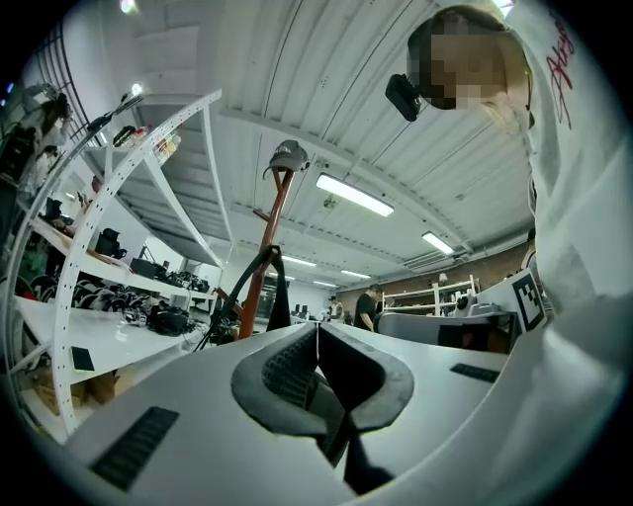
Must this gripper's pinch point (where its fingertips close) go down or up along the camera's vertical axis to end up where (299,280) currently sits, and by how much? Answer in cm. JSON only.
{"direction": "down", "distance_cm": 90.5}

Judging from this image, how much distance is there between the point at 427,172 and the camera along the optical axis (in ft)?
5.38

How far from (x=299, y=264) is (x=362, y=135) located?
386.4cm

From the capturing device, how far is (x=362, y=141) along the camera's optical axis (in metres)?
1.49

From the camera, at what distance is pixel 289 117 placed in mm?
1308

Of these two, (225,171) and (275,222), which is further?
(225,171)

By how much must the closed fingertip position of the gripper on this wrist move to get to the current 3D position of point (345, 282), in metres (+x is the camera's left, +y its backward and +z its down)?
(-1.039, -5.052, 1.006)

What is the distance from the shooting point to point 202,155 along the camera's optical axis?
0.74 m

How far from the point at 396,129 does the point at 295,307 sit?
197.23 inches

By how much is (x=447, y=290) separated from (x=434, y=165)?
333.6cm

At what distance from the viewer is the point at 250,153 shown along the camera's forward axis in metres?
1.78

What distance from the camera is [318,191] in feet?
7.69

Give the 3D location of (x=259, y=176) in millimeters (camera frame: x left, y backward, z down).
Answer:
(904, -2167, -1222)

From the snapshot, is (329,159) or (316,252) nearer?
(329,159)

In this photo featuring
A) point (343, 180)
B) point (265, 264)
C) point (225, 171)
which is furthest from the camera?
point (225, 171)

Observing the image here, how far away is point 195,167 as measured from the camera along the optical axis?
2.722 ft

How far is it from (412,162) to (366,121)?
82.6 centimetres

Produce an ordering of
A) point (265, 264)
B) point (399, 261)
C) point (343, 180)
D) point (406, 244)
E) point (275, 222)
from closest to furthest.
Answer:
point (265, 264) < point (275, 222) < point (343, 180) < point (406, 244) < point (399, 261)

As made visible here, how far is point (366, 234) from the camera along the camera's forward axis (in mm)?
3342

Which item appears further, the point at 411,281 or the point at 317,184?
the point at 411,281

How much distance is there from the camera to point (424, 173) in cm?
166.2

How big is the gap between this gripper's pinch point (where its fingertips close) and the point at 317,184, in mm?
1867

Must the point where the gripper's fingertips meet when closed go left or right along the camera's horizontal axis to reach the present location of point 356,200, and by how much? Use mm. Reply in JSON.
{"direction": "right", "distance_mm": 532}

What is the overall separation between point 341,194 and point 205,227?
6.207 ft

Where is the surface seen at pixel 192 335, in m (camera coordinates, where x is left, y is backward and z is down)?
(1.176, -1.071, 0.795)

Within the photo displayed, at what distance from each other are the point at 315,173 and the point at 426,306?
419.5cm

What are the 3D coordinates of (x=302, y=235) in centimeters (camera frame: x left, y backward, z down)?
(34.5, -368.0, -41.3)
